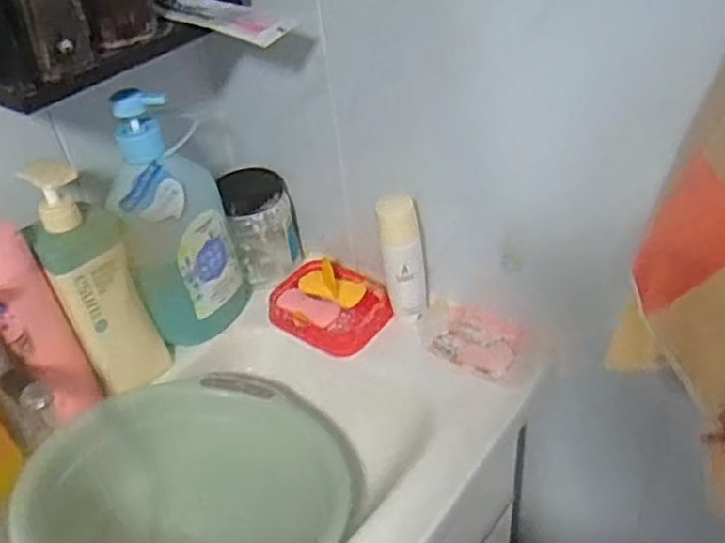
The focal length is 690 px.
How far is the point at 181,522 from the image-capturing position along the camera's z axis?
2.354 ft

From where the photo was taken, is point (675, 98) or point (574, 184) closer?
point (675, 98)

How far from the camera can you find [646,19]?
556mm

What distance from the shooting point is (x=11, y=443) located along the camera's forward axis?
659 mm

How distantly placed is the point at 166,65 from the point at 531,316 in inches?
21.15

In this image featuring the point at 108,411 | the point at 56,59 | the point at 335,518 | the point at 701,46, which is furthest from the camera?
the point at 108,411

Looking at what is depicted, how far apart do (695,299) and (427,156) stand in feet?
1.12

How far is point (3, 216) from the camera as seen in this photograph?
691 mm

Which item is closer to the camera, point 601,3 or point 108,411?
point 601,3

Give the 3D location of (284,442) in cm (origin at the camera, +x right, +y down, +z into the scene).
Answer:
(-8.4, 18.4, 73.8)

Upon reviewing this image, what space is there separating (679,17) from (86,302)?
57.4cm

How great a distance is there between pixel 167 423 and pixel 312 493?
0.18m

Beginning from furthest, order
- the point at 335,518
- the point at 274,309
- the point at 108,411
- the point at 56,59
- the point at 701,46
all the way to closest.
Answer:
the point at 274,309 → the point at 108,411 → the point at 335,518 → the point at 56,59 → the point at 701,46

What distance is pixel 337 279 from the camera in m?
0.85

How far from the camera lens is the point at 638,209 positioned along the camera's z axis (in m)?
0.64

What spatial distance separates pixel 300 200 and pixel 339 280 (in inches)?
4.72

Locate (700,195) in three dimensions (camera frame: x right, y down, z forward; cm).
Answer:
(23.7, -5.3, 48.9)

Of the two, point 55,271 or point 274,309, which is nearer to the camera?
point 55,271

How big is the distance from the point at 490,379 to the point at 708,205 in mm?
305

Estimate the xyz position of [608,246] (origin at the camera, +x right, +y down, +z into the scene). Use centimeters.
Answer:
(24.3, -2.4, 68.5)

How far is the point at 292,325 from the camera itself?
806mm

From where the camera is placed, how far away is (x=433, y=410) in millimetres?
704

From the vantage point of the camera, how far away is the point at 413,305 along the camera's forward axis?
782mm
